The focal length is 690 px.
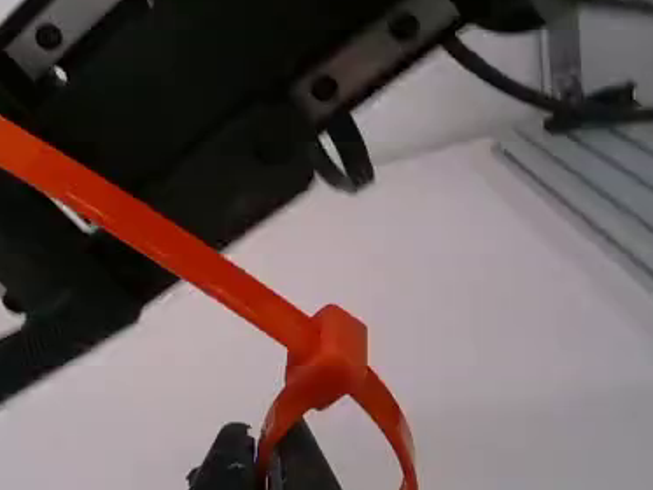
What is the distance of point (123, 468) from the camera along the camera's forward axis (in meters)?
0.520

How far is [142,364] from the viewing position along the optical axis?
2.062ft

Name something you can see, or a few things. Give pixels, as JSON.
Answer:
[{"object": "cable tie", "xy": [90, 196]}]

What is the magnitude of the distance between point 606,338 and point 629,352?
21mm

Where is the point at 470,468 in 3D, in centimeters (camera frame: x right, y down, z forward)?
(9.3, 14.5, 46.5)

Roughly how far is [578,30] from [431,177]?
244mm

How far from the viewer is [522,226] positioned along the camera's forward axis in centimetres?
70.7

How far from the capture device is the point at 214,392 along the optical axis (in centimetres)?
57.7

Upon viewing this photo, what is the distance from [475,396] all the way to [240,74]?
43.2cm

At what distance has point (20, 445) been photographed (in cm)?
56.4

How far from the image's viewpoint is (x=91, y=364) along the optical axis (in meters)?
0.644

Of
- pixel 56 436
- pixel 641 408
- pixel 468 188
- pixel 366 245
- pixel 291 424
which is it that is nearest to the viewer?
pixel 291 424

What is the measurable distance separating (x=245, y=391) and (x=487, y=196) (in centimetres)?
36.2

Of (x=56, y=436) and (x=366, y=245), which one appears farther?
(x=366, y=245)

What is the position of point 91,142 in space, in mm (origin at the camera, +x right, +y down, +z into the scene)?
(-48, -21, 134)

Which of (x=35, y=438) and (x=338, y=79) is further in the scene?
(x=35, y=438)

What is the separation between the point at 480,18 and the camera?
0.135 meters

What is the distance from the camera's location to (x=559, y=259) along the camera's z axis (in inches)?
25.42
